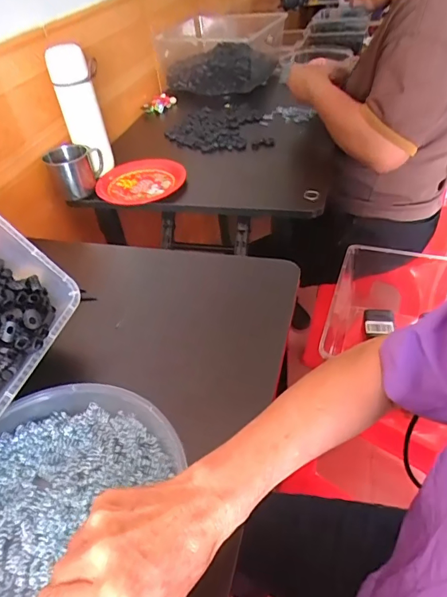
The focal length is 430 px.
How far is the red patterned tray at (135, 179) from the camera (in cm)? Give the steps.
Opposite edges: (95, 191), (186, 173)
Actual size ≈ 18.2 cm
Size in the image = √((186 − 95)² + (191 − 173)²) = 93 px
Depth = focal length × actual size ÷ size in the image = 430 × 18.2 ÷ 93 = 84.2 cm
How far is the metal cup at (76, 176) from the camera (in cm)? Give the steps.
Opposite edges: (42, 161), (103, 161)
Actual size ≈ 11.7 cm
Size in the image = 103 − 42 = 61 px
Depth = focal length × actual size ÷ size in the image = 430 × 11.7 ÷ 61 = 82.5 cm
